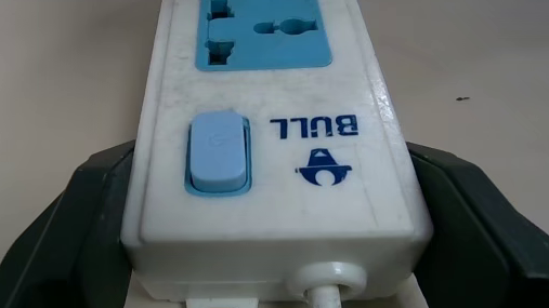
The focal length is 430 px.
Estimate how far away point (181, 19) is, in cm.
11.3
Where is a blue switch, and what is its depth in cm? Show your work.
Position in the image: (217, 158)
Opposite edges: (190, 154), (246, 150)
Span in pixels = sqrt((246 - 190)^2 + (154 - 150)^2) = 56 px
True span: about 1.0 cm
Distance = focal length * true span / span in pixels = 430 * 1.0 / 56 = 7.7 cm
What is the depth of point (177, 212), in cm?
7.4
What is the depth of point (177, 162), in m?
0.08
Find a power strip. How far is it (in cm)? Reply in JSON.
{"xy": [274, 190], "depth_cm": 7.6}
